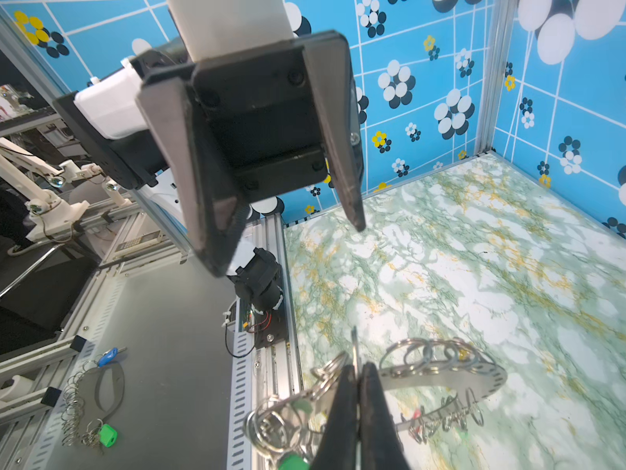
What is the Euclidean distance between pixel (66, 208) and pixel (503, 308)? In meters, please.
1.512 m
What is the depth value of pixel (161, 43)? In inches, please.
23.4 in
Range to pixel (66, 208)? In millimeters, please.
1190 mm
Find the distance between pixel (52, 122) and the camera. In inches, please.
30.6 in
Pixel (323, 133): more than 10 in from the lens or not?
no
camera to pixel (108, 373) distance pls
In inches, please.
25.8 in
